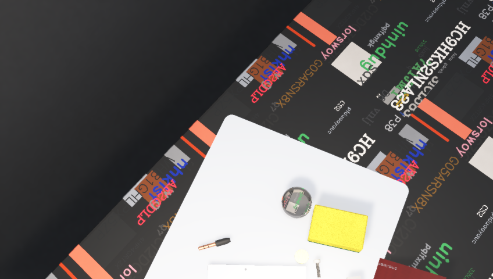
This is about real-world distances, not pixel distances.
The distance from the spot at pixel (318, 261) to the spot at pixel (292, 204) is 0.10 meters.
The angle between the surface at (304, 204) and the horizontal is 0 deg.
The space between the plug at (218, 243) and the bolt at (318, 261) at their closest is 0.14 meters.
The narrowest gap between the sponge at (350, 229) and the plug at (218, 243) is 0.13 meters.
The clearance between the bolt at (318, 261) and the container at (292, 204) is 0.07 meters.
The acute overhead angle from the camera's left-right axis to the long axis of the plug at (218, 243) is 15 deg.
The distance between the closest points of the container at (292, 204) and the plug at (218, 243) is 0.10 meters.
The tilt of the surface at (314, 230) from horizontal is 2 deg.
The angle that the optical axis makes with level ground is 70 deg.
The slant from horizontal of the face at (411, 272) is 24 deg.
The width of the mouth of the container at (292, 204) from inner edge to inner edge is 0.05 meters.
